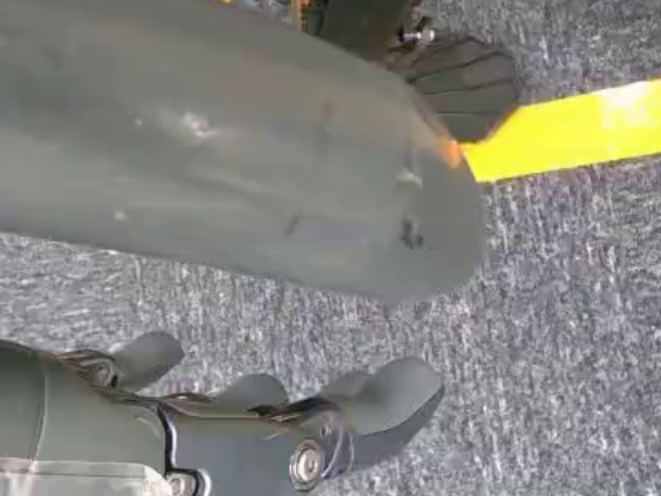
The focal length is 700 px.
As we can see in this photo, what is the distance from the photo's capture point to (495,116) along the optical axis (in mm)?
639

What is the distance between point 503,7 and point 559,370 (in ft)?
1.090

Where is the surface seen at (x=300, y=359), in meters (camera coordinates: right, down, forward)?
(-0.033, 0.110, 0.702)

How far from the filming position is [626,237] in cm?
60.8

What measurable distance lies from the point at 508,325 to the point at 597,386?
8.5cm

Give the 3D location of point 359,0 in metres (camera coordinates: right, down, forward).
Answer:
(0.015, -0.131, 0.362)

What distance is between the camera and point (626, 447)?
1.972ft

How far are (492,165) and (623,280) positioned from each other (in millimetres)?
146

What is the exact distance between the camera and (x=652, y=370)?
0.598 metres

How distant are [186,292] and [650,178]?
1.511 ft

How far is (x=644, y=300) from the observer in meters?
0.601

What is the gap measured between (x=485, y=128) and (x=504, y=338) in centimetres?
18.9

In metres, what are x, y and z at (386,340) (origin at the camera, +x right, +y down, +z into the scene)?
(0.051, 0.087, 0.675)

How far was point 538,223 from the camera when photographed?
63.3cm

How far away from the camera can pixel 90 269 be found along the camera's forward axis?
79.5 cm

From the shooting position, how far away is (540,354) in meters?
0.627

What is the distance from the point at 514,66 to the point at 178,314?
0.426m

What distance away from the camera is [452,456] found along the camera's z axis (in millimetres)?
648
